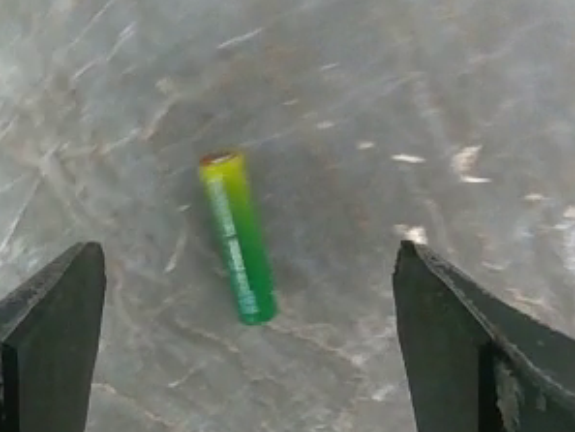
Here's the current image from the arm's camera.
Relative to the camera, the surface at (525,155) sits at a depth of 8.3in.
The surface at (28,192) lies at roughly 6.5in from the camera.
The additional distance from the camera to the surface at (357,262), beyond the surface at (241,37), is 1.2in.
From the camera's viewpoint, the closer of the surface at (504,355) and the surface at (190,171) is the surface at (504,355).
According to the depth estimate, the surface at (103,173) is 6.7in from the camera.
